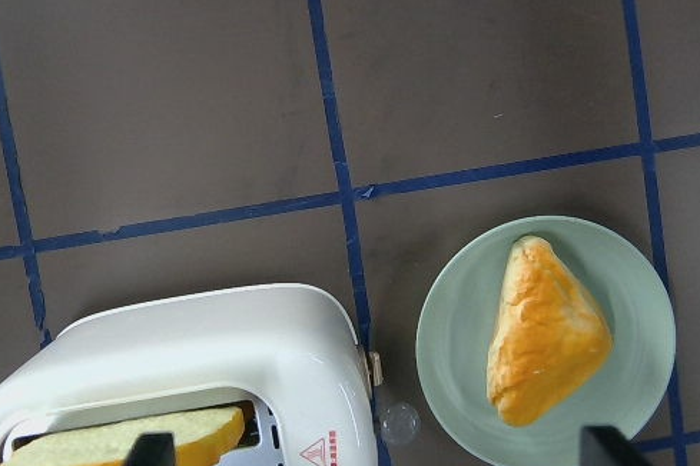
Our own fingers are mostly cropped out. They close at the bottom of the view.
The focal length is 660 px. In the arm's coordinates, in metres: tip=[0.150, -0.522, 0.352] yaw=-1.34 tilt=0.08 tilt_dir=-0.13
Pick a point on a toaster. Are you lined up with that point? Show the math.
Toaster: pixel (271, 349)
Going straight down, the gripper lands at: (328, 269)
Error right in the picture ≈ -0.036 m
Error up in the picture ≈ -0.025 m
Picture right, in the arm's axes = (cos(yaw), sin(yaw)) = (cos(-1.34), sin(-1.34)) = (0.229, -0.973)
Picture up, in the arm's axes = (-sin(yaw), cos(yaw)) = (0.973, 0.229)
Move = error right × picture right + error up × picture up = -0.036 × (0.229, -0.973) + (-0.025) × (0.973, 0.229) = (-0.033, 0.029) m
Target = tip + move = (0.150, -0.522) + (-0.033, 0.029) = (0.117, -0.493) m
Distance to move = √((-0.033)² + 0.029²) = 0.044 m
Lined up (within 0.02 m)? 0.044 ≥ 0.02, so no
